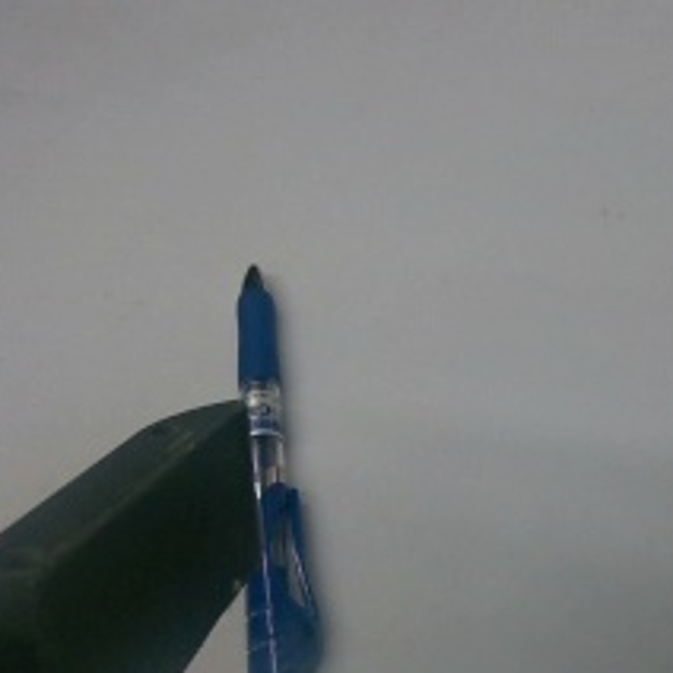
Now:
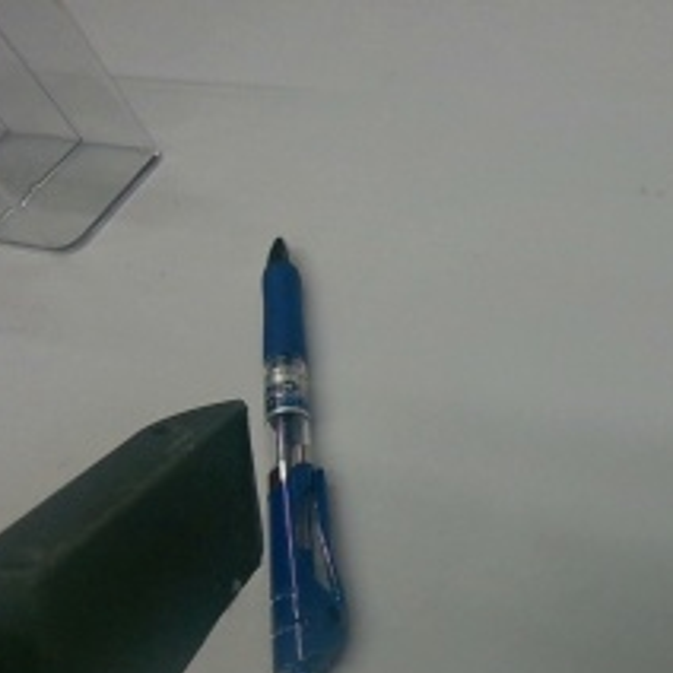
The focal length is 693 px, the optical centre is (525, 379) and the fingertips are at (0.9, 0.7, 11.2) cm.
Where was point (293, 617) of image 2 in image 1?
[268, 633]
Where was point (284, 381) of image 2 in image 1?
[258, 405]
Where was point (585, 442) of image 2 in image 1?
[558, 458]
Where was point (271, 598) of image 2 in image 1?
[246, 614]
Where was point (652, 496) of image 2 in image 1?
[626, 510]
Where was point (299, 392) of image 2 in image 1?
[274, 414]
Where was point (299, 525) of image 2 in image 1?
[274, 544]
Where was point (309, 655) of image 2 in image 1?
[283, 670]
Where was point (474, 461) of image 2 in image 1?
[446, 479]
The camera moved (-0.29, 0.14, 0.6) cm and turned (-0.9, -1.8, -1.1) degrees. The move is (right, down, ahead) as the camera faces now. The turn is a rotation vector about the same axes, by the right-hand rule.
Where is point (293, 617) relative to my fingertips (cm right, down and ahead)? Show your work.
Match in image 1: (268, 633)
Lens distortion: small
Corrected for the turn = (268, 633) rotated by (0.9, 1.8, 1.1) degrees = (289, 613)
Parallax in x = 289 - 293 = -4 px, too small to triangulate
Depth by eye: about 15.0 cm
Right of the camera = (x - centre x) * depth / focal length = (293 - 525) * 15.0 / 693 = -5.0 cm
Down from the camera = (y - centre y) * depth / focal length = (617 - 379) * 15.0 / 693 = 5.2 cm
Offset = (right, down, depth) - fingertips = (-5.0, 5.2, 15.0) - (0.9, 0.7, 11.2) = (-5.9, 4.5, 3.8) cm
Between the fingers? no
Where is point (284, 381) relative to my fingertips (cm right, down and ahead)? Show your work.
Match in image 1: (258, 405)
Lens distortion: small
Corrected for the turn = (258, 405) rotated by (0.9, 1.8, 1.1) degrees = (282, 389)
Parallax in y = 389 - 381 = 8 px, too small to triangulate
Depth by eye: about 18.6 cm
Right of the camera = (x - centre x) * depth / focal length = (284 - 525) * 18.6 / 693 = -6.5 cm
Down from the camera = (y - centre y) * depth / focal length = (381 - 379) * 18.6 / 693 = 0.1 cm
Offset = (right, down, depth) - fingertips = (-6.5, 0.1, 18.6) - (0.9, 0.7, 11.2) = (-7.4, -0.6, 7.4) cm
Between the fingers? no
